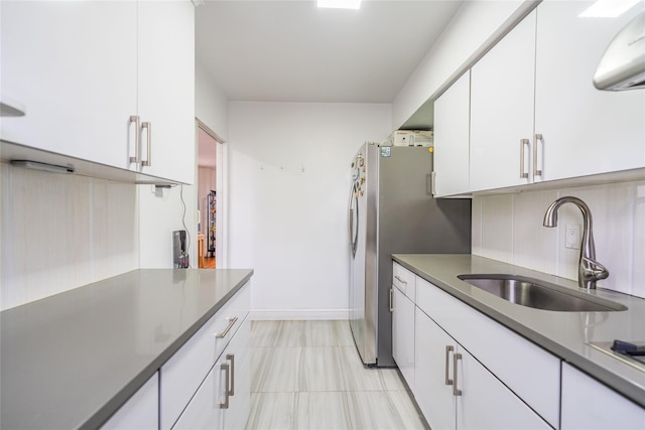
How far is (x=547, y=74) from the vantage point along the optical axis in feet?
3.55

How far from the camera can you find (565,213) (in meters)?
1.33

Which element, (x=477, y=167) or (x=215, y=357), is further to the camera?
(x=477, y=167)

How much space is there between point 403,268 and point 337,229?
1.40 m

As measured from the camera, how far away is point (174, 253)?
1.93 metres

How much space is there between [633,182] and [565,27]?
0.63 m

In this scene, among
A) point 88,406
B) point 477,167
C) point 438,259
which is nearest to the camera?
point 88,406

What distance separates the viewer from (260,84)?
9.11 ft

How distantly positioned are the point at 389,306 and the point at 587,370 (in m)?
1.64

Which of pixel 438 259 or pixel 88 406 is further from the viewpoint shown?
pixel 438 259

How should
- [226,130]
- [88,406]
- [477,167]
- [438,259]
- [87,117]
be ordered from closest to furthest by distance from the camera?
[88,406] < [87,117] < [477,167] < [438,259] < [226,130]

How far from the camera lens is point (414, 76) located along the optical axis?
97.6 inches

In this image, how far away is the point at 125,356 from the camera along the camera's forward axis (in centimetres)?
60

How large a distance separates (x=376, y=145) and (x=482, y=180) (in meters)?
0.89

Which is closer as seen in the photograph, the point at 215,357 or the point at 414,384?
the point at 215,357

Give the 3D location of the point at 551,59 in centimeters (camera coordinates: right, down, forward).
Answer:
(88, -60, 106)

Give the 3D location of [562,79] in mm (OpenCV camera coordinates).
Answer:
(886, -502, 1017)

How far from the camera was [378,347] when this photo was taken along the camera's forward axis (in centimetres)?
221

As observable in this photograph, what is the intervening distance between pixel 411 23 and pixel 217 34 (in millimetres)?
1374

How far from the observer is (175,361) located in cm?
72

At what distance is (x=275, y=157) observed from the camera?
128 inches

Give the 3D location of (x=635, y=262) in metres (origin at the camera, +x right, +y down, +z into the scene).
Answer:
(1.17, 0.18, 1.03)

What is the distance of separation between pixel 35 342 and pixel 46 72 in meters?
0.65
